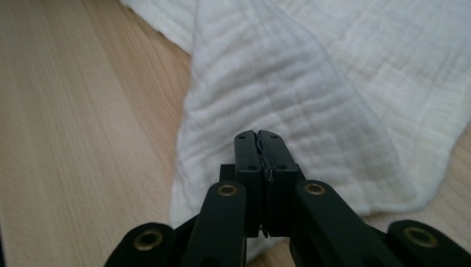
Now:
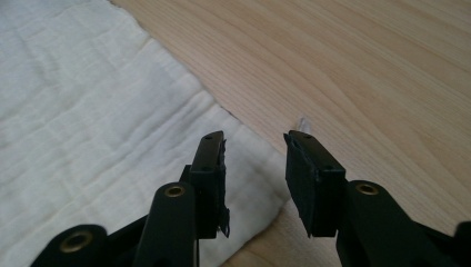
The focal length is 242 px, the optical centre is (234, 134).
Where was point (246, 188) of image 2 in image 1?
out of view
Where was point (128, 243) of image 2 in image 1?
on the gripper
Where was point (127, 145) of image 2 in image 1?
[384, 15]
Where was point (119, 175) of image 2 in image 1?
[381, 36]
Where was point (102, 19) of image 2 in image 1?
out of view
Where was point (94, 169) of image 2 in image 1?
[357, 29]
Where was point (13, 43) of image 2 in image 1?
out of view
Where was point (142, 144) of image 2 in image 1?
[399, 16]
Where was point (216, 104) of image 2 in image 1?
out of view
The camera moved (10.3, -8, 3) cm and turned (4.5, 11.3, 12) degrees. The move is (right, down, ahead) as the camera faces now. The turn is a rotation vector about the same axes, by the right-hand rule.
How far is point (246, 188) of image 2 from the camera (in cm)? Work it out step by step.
In image 1: out of view, so can't triangulate
Depth by eye ≈ 12.4 cm
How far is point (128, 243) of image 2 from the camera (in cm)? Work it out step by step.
In image 1: it moves with the camera, so can't triangulate
Depth by eye ≈ 6.3 cm
